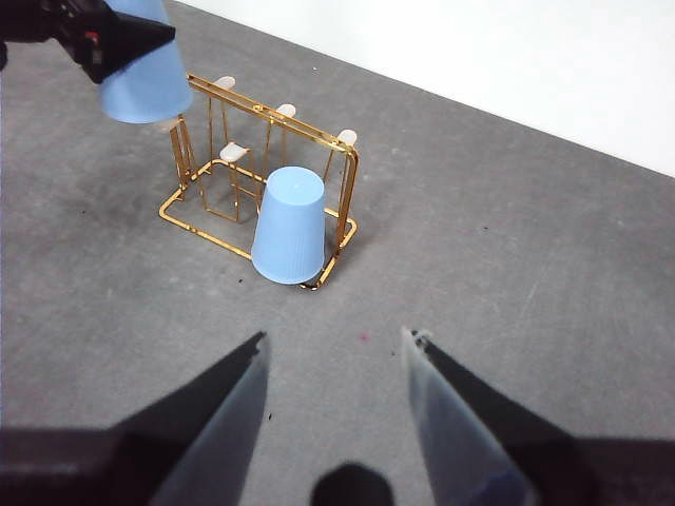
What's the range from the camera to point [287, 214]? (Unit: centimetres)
About 45.3 cm from the camera.
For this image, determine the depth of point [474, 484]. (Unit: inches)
Looks like 3.4 in.
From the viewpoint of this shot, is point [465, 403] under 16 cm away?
yes
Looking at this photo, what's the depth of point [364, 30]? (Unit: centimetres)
Its depth is about 82.2 cm.
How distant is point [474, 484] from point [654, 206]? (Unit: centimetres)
Just about 81.7 cm.
